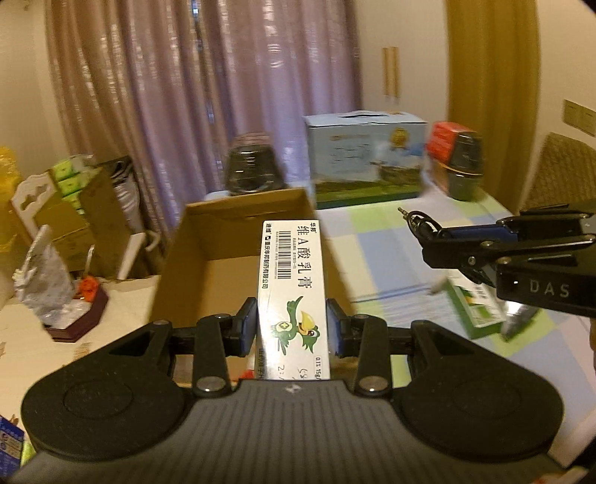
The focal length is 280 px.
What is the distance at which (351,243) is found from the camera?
1.753ft

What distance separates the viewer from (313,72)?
1268 mm

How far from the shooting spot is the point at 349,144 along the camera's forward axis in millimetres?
557

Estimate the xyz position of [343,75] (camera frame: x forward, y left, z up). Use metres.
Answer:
(1.275, -0.265, 0.848)

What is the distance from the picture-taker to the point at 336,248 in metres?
0.53

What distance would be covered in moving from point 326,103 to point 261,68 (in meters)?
0.39

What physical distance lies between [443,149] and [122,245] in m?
1.32

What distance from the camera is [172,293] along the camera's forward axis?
0.33m

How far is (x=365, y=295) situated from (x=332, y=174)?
0.943ft

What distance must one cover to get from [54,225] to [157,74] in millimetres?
922

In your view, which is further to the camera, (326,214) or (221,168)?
(221,168)

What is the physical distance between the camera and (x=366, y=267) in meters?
0.47

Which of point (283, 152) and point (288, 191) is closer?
point (288, 191)

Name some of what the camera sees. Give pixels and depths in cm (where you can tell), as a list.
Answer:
- foil bag (45, 287)
- blue carton (364, 157): 57.7 cm
- checked tablecloth (391, 252): 50.1 cm
- open cardboard box (186, 268): 40.6 cm
- dark jar (253, 168): 52.5 cm
- long white medicine box (293, 274): 14.4 cm

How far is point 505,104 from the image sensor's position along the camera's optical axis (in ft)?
2.21

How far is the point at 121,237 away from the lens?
1140 millimetres

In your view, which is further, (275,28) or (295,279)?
(275,28)

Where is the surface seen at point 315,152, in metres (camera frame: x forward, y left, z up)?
(0.562, -0.046, 0.175)
